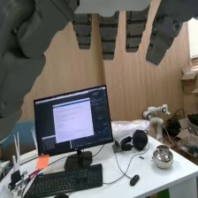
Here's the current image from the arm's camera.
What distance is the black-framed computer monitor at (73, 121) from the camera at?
approx. 89.3 centimetres

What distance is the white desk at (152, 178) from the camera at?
approx. 64.2 centimetres

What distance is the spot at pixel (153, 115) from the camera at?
approx. 282.9 centimetres

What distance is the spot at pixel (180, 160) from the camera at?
approx. 73.2 centimetres

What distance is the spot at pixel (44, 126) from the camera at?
approx. 88.2 centimetres

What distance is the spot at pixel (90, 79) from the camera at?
approx. 266.9 centimetres

